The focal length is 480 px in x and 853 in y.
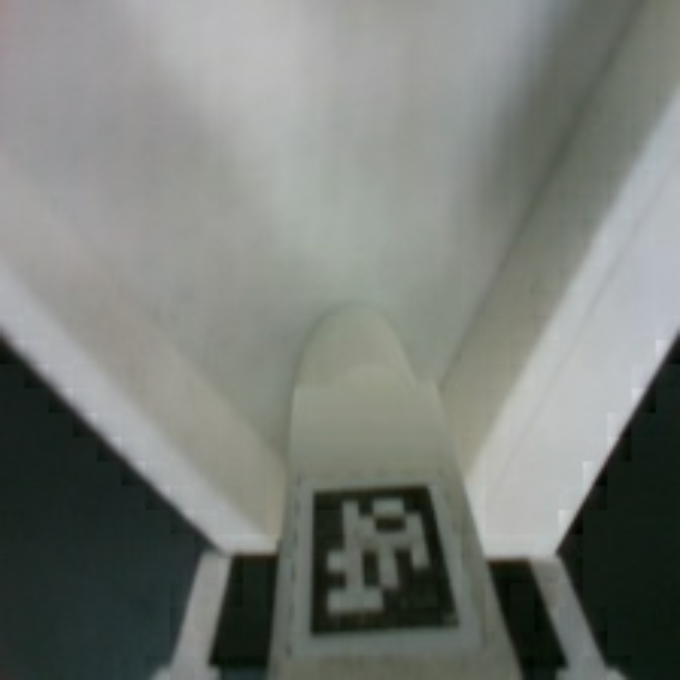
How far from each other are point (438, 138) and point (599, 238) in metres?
0.040

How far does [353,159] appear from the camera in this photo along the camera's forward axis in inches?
4.76

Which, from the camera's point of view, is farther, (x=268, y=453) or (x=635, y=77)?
(x=268, y=453)

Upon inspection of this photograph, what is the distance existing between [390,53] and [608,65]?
56 mm

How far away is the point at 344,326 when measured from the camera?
4.77 inches

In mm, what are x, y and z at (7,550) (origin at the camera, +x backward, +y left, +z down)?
(-133, 94, 34)

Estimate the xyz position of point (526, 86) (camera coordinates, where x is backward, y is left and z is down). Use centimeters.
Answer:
(-12.2, -4.6, -3.6)

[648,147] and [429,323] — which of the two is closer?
[648,147]

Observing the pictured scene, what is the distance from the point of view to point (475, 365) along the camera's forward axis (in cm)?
12.6

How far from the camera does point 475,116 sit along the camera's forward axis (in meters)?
0.123

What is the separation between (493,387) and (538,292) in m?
0.016

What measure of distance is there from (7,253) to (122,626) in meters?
0.070

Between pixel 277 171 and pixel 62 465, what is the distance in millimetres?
74

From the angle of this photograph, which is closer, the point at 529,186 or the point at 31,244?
the point at 31,244

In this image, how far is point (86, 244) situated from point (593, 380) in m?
0.122

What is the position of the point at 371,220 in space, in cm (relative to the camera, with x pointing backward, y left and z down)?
(-12.5, -0.7, -1.7)

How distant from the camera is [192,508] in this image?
106 mm

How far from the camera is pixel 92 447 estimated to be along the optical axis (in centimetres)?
12.9

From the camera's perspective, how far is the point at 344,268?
0.414ft

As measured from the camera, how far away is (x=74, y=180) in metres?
0.114

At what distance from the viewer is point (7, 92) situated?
108mm
